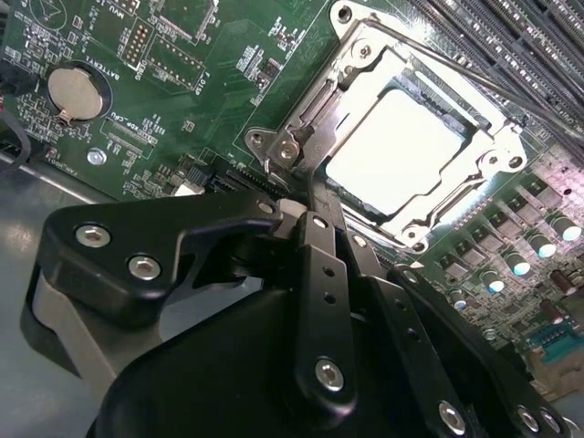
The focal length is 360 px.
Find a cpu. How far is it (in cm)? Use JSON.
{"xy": [399, 151], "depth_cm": 14.4}
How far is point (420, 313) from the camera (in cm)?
10.7
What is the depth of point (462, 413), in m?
0.07
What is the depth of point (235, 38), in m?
0.13
